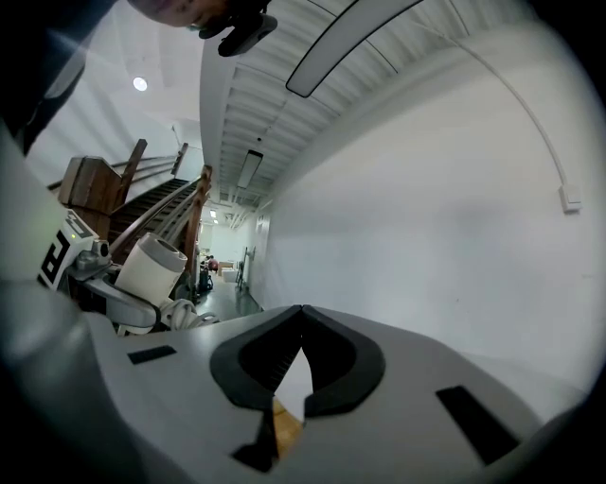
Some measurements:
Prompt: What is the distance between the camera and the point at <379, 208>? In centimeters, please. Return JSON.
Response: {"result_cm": 77.5}

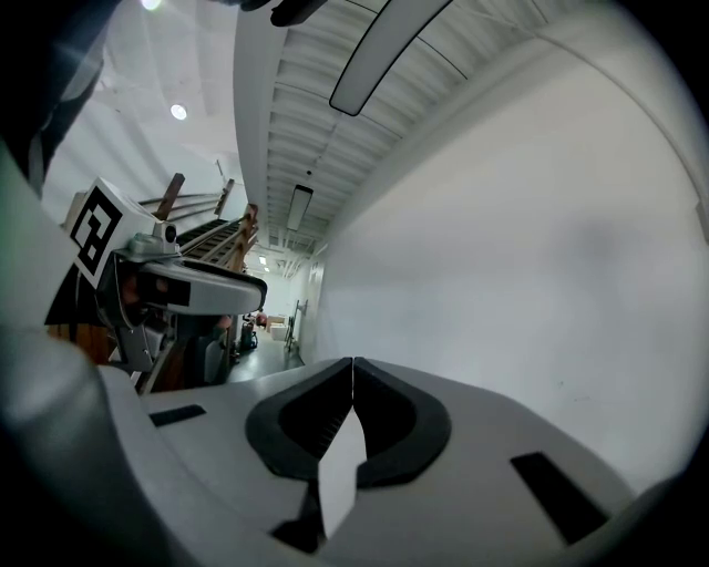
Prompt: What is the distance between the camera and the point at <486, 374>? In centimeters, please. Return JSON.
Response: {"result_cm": 42.0}

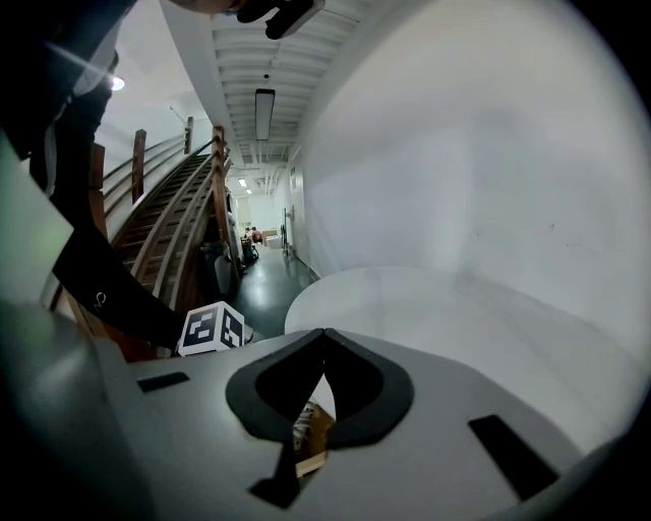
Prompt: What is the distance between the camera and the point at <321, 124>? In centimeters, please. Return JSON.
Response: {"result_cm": 136.9}

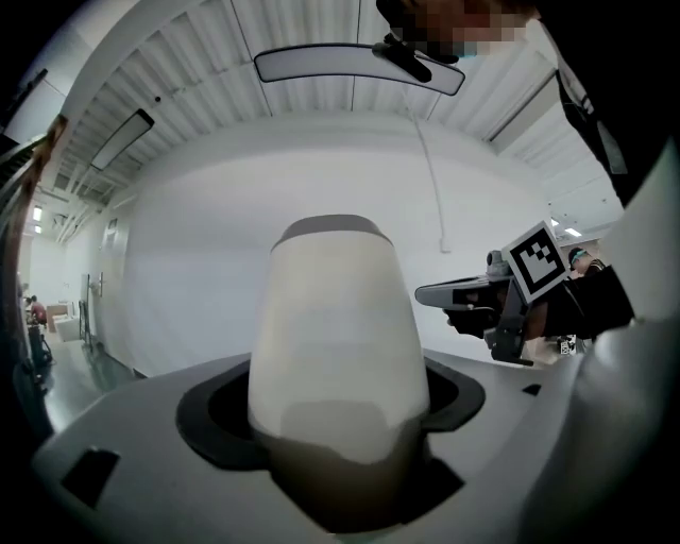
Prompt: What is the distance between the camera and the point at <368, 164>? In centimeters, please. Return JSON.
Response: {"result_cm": 96.9}

